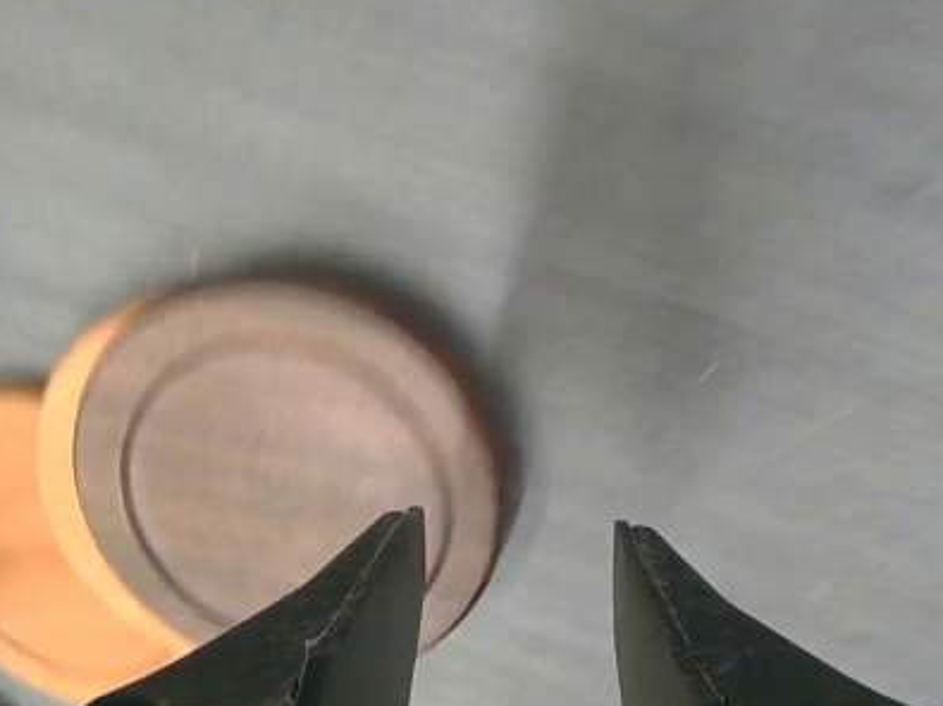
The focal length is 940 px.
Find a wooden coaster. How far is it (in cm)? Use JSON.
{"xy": [259, 416], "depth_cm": 19.1}
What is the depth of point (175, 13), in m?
0.171
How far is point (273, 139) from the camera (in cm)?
17.7
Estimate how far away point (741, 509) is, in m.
0.187
